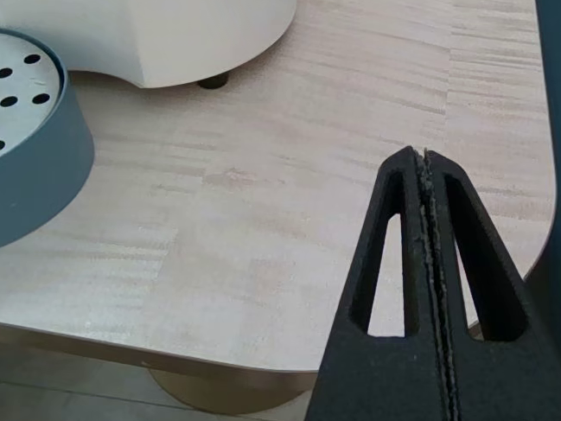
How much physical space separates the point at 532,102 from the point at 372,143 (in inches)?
4.38

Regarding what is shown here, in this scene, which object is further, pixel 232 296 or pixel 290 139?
pixel 290 139

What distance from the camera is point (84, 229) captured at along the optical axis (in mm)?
294

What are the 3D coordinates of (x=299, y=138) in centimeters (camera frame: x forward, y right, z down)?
(32.6, 1.2, -4.2)

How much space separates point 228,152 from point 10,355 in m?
0.937

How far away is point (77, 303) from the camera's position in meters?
0.264

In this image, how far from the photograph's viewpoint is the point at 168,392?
1.000 m

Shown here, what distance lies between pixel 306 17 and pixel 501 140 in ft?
0.586

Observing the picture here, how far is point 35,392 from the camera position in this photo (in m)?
1.033

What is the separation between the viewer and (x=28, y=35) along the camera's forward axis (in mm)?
334

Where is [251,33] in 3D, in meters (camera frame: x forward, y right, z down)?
(0.350, -0.017, -0.111)

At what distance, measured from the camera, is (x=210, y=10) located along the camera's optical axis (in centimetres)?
32.3

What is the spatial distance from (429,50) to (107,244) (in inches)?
9.55

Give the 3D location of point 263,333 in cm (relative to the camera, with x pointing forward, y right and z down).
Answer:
(24.7, -0.6, 5.3)

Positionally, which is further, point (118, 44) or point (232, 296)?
point (118, 44)

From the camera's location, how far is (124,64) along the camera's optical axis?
33.5 centimetres

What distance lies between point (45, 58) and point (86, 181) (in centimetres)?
6.8

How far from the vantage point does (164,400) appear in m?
0.993

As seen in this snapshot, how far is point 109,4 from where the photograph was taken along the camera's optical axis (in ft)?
1.002

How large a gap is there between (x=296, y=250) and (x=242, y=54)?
146 millimetres
